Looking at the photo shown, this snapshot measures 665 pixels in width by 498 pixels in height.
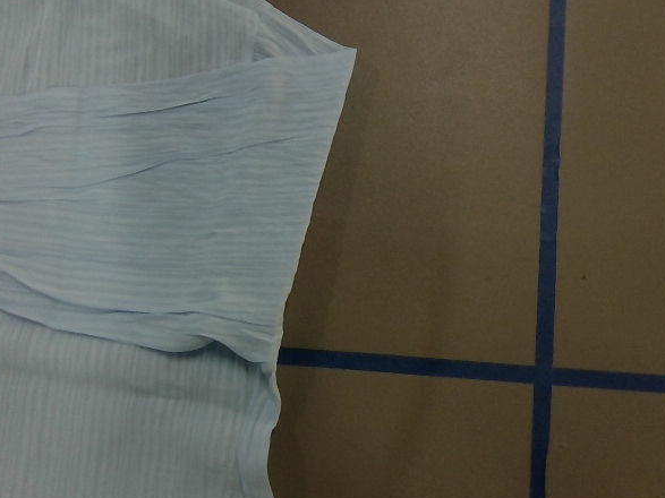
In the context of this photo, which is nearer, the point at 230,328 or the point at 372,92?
the point at 230,328

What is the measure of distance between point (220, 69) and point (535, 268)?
218mm

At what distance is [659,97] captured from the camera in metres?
0.308

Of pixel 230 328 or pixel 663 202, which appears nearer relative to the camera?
pixel 230 328

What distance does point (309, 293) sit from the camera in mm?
299

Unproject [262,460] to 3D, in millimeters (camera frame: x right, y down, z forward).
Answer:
(-37, 112, 279)

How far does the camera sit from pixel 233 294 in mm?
285

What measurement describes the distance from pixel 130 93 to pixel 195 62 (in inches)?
1.67

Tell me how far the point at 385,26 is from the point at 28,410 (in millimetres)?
301

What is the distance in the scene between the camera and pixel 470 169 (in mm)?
305

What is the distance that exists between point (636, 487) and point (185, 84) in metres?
0.342

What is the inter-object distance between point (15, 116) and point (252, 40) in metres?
0.147

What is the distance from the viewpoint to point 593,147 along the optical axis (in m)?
0.305

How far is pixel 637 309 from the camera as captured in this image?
29.6cm

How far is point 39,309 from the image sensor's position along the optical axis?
0.297 metres

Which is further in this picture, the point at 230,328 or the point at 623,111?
the point at 623,111

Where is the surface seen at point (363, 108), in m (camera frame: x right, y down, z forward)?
(0.018, -0.084, 0.309)

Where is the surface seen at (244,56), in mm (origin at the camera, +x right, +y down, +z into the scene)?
(-53, -115, 311)

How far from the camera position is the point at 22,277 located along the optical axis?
29.9 cm

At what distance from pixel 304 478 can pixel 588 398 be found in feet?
0.536

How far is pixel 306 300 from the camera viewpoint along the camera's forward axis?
29.8 cm
